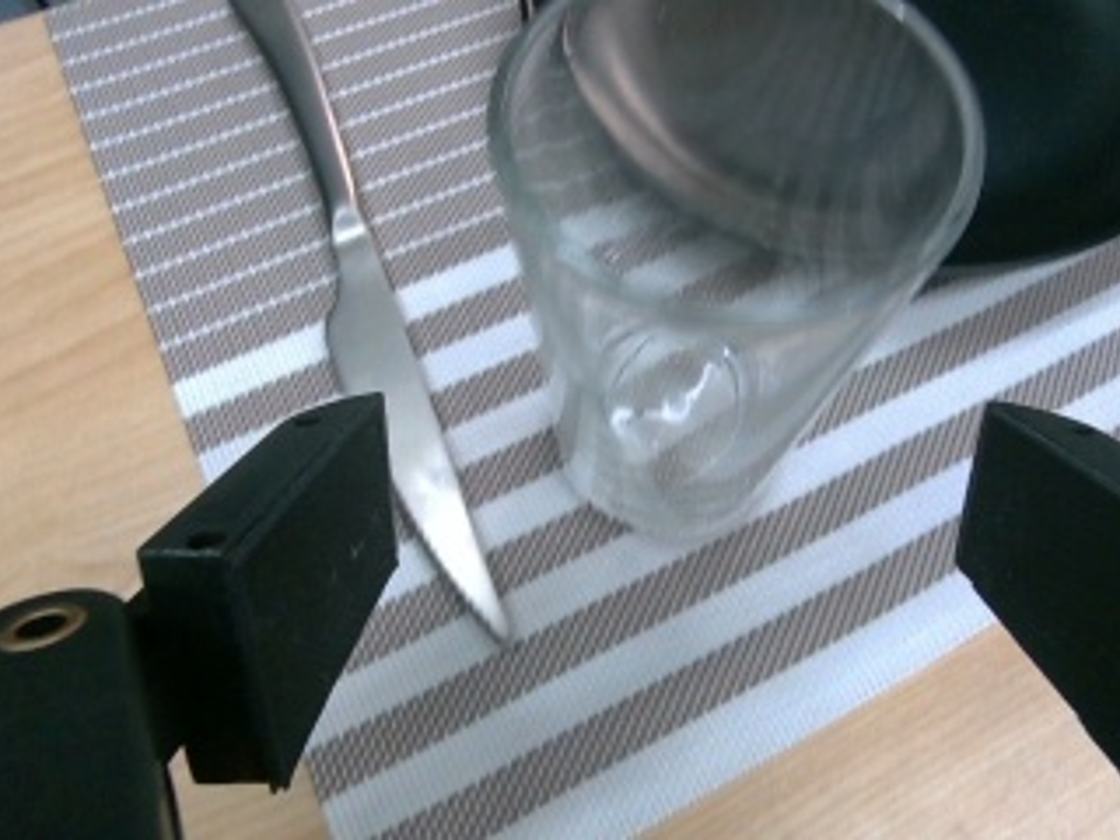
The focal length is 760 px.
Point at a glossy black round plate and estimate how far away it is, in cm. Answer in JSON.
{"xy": [1093, 106], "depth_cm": 22.3}
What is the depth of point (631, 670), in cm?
17.5
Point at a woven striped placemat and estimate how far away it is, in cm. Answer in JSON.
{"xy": [845, 579], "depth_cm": 18.3}
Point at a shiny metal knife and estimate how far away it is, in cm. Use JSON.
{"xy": [376, 330], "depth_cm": 20.3}
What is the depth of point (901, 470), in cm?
19.3
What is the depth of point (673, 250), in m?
0.213
